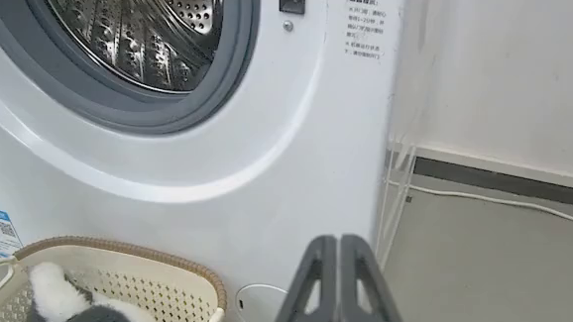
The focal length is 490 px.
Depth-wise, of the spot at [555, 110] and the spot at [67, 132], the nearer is the spot at [67, 132].
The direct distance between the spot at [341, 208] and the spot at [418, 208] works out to 513 mm.
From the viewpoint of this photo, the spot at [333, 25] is 400 mm away.
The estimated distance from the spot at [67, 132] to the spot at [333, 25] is 371 mm.
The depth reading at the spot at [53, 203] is 667 mm.
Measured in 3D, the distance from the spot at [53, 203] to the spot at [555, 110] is 838 mm.
